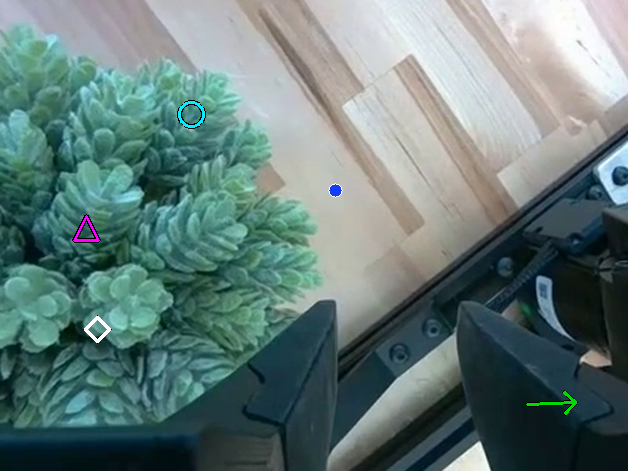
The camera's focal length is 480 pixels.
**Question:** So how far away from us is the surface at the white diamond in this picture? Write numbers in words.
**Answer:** Eleven centimetres.

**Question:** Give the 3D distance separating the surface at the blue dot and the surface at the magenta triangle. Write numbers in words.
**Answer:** Fourteen centimetres.

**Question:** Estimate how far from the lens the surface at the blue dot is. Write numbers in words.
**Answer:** Twenty-four centimetres.

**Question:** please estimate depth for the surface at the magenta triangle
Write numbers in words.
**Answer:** Twelve centimetres.

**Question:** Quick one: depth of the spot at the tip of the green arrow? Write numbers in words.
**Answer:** Six centimetres.

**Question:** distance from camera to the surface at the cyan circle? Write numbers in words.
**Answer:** Fourteen centimetres.

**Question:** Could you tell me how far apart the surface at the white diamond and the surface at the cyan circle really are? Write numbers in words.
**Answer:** Six centimetres.

